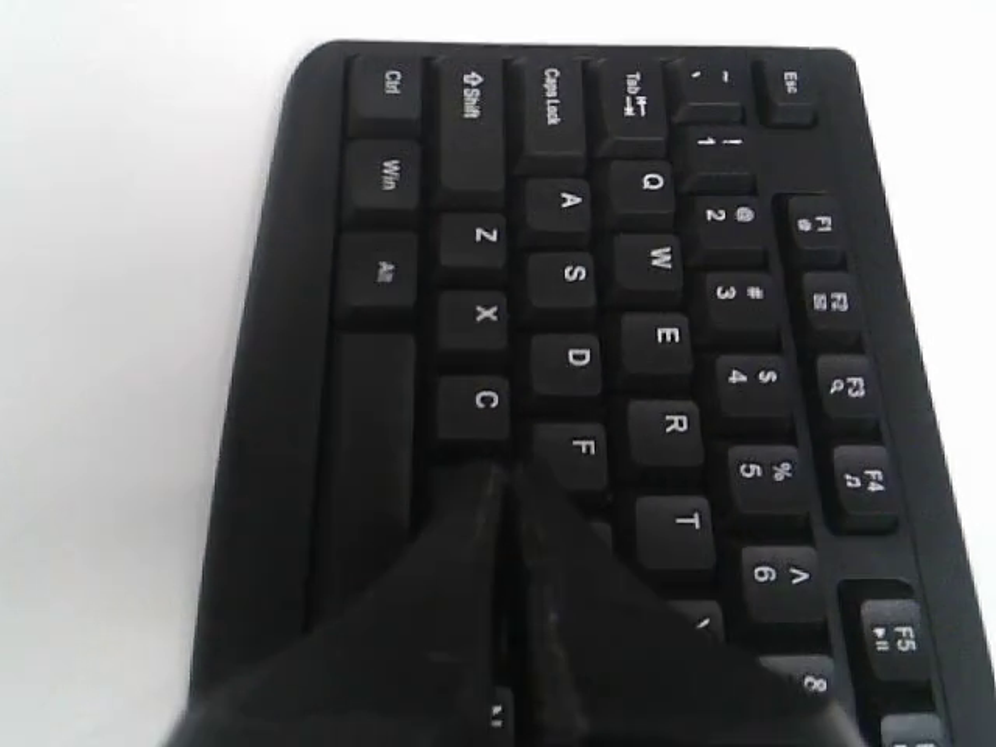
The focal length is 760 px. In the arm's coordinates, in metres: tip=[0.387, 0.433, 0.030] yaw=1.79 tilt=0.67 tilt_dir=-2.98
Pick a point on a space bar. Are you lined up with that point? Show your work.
Space bar: pixel (364, 481)
Where the gripper would land, going straight down: (497, 562)
Error right in the picture ≈ -0.025 m
Error up in the picture ≈ 0.014 m
Picture right, in the arm's axes = (cos(yaw), sin(yaw)) = (cos(1.79), sin(1.79)) = (-0.217, 0.976)
Picture up, in the arm's axes = (-sin(yaw), cos(yaw)) = (-0.976, -0.217)
Move = error right · picture right + error up · picture up = -0.025 · (-0.217, 0.976) + 0.014 · (-0.976, -0.217) = (-0.008, -0.027) m
Goal = tip + move = (0.387, 0.433) + (-0.008, -0.027) = (0.379, 0.406) m
Distance to move = √((-0.008)² + (-0.027)²) = 0.028 m
Lined up (within 0.02 m)? 0.028 ≥ 0.02, so no
